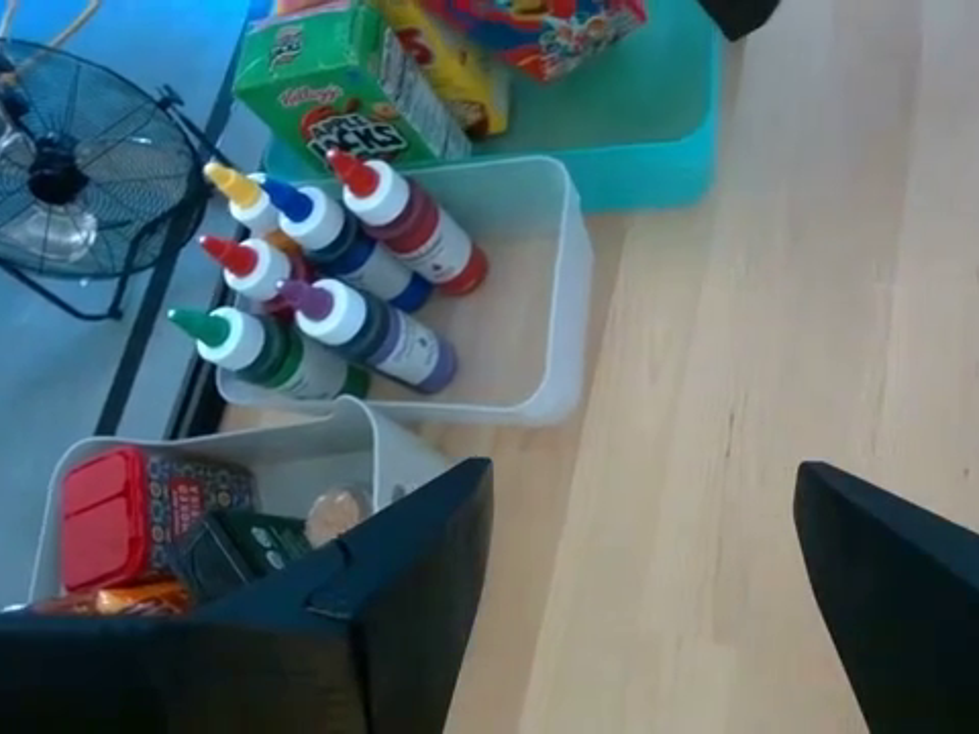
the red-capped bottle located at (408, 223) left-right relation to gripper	left
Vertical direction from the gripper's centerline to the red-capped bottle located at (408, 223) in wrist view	up
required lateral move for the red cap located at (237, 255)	left
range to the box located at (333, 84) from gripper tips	282 millimeters
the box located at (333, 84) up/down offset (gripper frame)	up 78 millimeters
